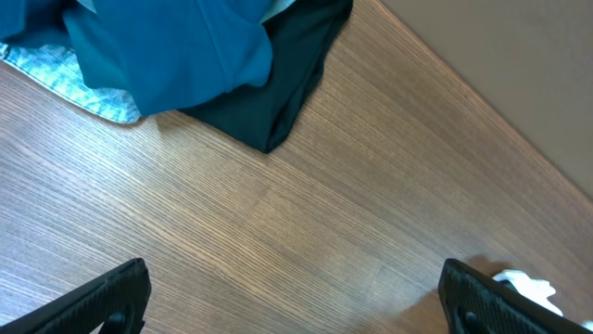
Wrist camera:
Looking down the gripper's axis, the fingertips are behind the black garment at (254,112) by 20.1 cm.
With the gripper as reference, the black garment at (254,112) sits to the left.
